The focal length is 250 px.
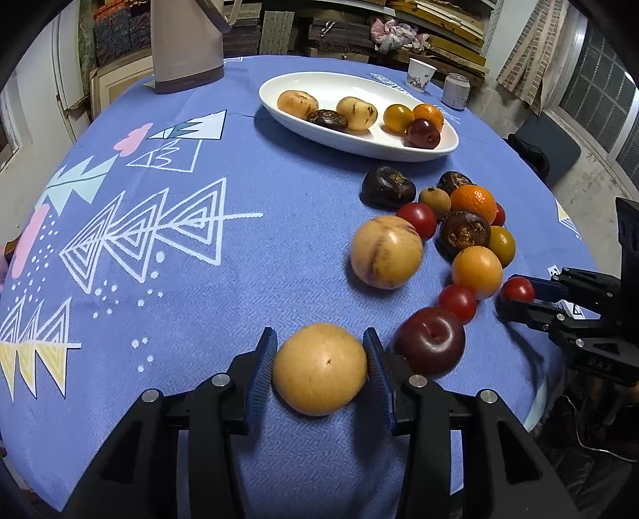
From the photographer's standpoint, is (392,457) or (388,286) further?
(388,286)

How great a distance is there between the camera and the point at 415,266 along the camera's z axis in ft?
0.433

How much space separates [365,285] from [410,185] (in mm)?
98

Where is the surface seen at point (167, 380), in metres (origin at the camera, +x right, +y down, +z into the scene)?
(-0.081, 0.057, 0.103)

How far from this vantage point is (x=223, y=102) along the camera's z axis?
280mm

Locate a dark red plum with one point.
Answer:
(429,343)

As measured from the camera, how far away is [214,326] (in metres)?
0.124

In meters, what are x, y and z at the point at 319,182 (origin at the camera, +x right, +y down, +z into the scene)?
(-0.001, -0.075, 0.197)

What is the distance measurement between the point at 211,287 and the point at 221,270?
0.040 feet

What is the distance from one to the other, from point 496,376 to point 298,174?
221 mm

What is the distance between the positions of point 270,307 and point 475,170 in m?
0.322

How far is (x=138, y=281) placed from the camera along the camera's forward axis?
0.128 meters

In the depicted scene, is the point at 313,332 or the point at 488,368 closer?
the point at 313,332

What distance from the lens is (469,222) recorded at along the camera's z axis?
0.506 ft

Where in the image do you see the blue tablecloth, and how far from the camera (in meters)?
(180, 280), 0.134 meters

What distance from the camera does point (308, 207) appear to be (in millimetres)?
180

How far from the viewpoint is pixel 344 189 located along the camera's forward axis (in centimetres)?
19.7

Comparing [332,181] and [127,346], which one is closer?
[127,346]

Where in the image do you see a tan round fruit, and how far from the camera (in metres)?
[320, 369], 0.093 metres

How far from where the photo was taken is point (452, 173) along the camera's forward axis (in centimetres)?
21.2
